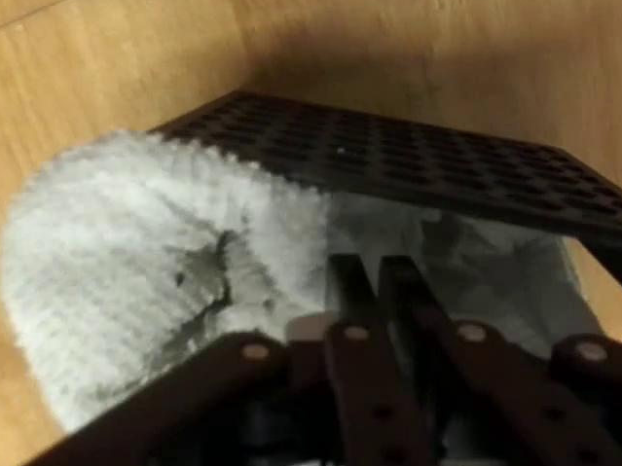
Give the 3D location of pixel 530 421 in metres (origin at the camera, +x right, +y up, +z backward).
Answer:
(0.029, -0.025, -0.099)

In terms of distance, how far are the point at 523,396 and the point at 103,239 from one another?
10.9 centimetres

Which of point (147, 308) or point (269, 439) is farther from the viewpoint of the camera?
point (147, 308)

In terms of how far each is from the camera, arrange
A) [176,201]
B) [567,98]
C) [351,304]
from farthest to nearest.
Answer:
[567,98] → [176,201] → [351,304]

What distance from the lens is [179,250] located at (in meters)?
0.175

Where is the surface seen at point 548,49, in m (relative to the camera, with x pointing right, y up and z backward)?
(0.091, 0.071, -0.283)

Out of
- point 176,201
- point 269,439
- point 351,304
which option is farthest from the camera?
point 176,201

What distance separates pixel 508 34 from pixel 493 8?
1.2 cm

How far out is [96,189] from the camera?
0.567 feet

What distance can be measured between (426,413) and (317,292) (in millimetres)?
47

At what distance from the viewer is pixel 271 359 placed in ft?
0.390

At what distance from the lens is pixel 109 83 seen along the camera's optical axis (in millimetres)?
300

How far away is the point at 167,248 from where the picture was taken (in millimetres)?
174

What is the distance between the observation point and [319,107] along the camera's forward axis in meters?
0.281

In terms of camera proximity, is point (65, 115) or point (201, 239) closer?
point (201, 239)

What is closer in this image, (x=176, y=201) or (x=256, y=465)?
(x=256, y=465)

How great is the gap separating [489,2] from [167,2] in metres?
0.128

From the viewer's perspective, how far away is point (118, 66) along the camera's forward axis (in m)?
0.298

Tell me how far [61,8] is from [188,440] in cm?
24.6

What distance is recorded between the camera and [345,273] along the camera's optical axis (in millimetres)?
158

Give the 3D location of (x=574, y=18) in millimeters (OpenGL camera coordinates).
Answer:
(99, 81, -279)

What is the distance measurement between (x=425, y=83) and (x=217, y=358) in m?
0.200

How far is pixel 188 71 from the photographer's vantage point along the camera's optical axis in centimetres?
29.6
